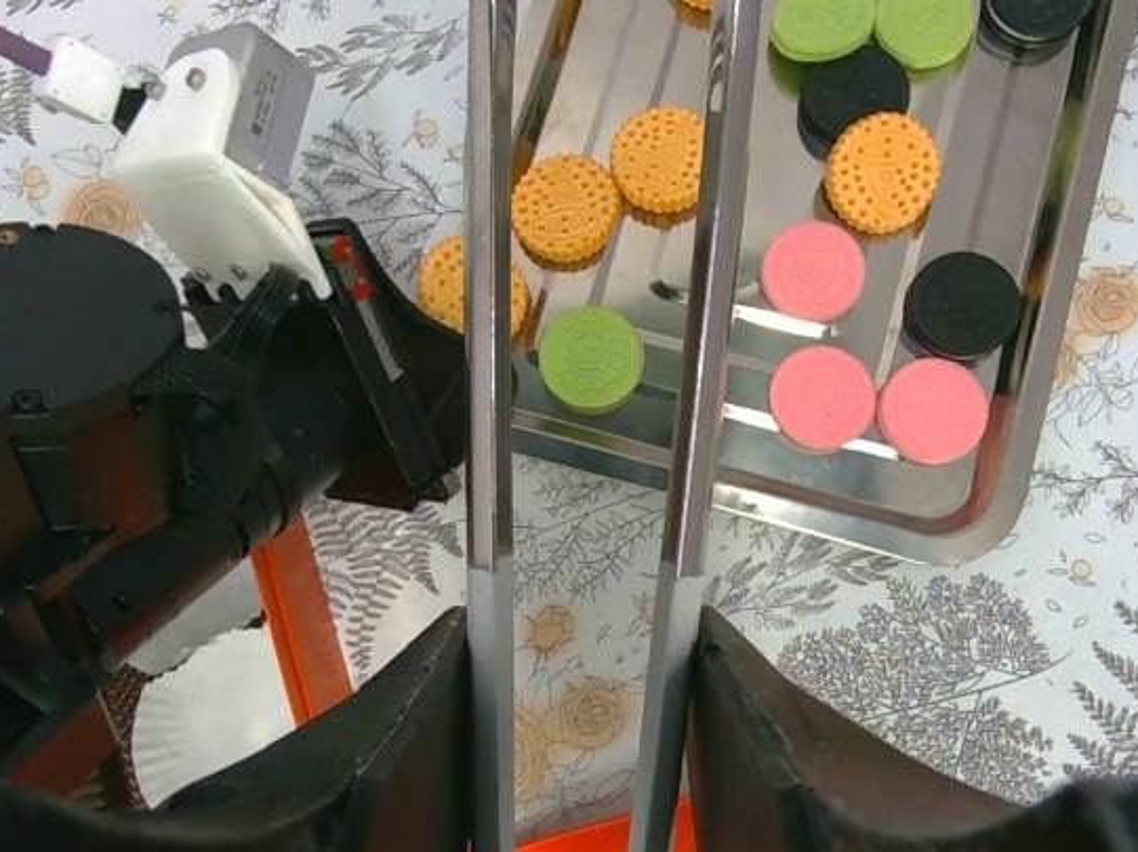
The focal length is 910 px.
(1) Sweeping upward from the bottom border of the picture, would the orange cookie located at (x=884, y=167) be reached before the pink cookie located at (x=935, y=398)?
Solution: No.
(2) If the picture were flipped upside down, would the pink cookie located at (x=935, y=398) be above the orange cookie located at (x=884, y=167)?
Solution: Yes.
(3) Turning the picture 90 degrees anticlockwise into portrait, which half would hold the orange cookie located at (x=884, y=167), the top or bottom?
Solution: Top.
